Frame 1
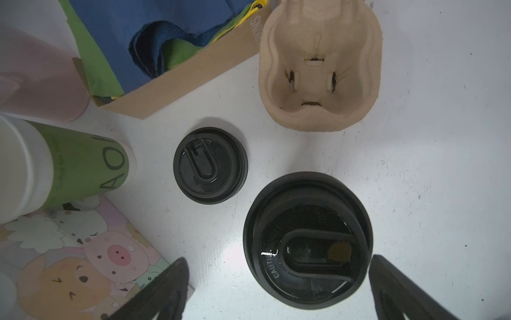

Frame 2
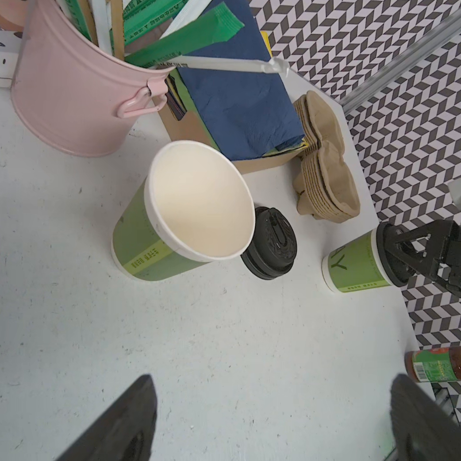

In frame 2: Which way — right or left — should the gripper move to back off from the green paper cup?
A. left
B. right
A
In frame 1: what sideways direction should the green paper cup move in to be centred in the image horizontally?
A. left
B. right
B
